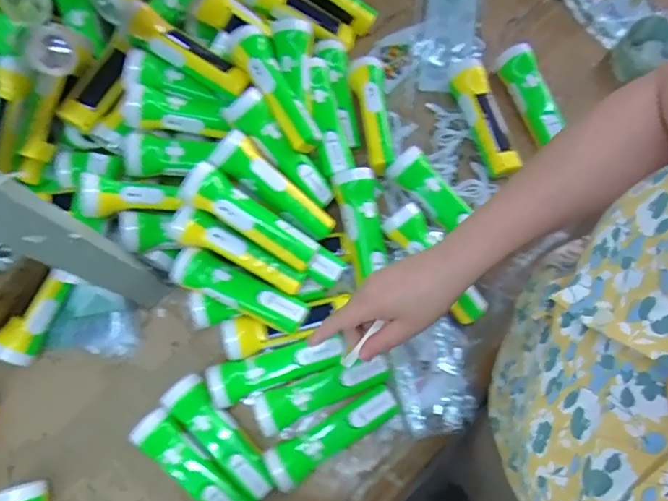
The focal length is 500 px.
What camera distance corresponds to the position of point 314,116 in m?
0.694

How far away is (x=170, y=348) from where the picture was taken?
2.267 feet

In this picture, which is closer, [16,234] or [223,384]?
[16,234]

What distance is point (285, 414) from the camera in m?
0.612

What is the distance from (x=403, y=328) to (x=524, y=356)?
10.4 centimetres

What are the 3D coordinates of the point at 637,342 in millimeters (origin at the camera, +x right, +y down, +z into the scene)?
(160, 48, 263)

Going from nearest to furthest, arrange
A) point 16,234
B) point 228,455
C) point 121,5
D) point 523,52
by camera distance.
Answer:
point 16,234 < point 228,455 < point 121,5 < point 523,52

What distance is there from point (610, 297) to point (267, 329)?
1.431 ft

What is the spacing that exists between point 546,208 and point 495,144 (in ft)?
1.152

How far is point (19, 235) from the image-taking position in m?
0.409

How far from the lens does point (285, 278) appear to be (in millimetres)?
620

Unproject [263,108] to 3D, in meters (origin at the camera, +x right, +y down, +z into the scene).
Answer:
(-0.088, -0.178, 0.627)

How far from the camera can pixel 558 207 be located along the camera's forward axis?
39.8 centimetres

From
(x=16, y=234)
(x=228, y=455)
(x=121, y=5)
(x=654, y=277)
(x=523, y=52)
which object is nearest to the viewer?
(x=654, y=277)

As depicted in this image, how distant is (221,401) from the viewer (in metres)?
0.626

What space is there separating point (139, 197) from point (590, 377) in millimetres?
536

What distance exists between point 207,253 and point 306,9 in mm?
417

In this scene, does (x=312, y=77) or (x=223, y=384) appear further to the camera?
(x=312, y=77)

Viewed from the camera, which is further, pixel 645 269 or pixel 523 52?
pixel 523 52

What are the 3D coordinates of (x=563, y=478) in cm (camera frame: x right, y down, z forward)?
(12.7, 12.6, 27.6)

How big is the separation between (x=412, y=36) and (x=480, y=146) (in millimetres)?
226

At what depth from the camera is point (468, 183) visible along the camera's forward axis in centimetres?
71.1

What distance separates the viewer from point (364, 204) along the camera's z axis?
659 mm
